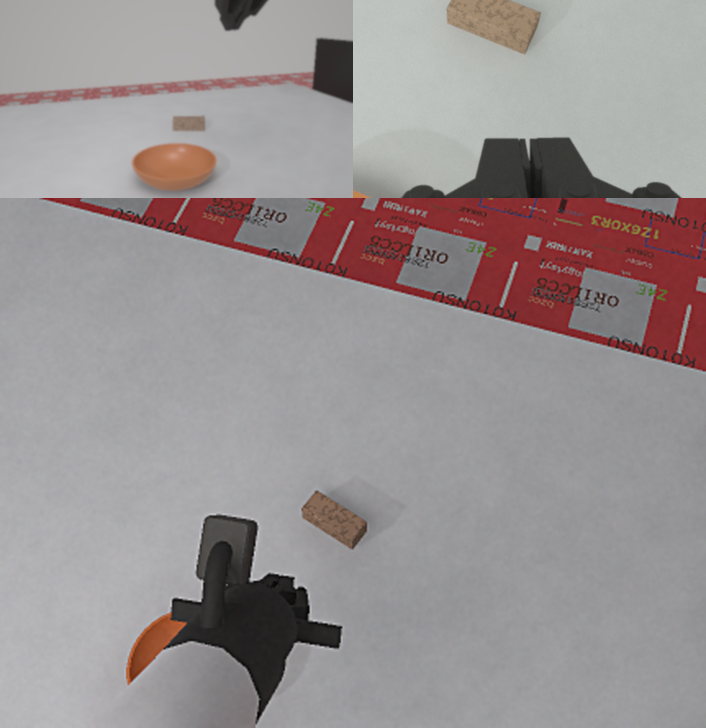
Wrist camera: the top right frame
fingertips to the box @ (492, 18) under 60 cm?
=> Yes.
